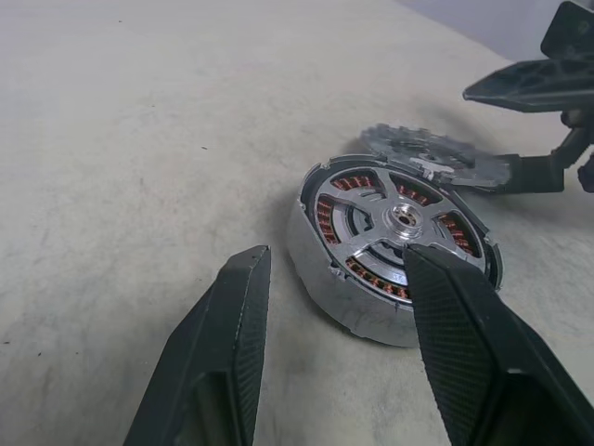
Estimate the distance from the camera to the spoked rotor at (398, 229). I need it in millimeters. A rough figure will do. Leave out the unit.
144

Could you estimate how far point (198, 93) is from the camera in millimeters? A rough figure will do. Leave out the unit.
232

Point (131, 211) further away than point (65, 280)?
Yep

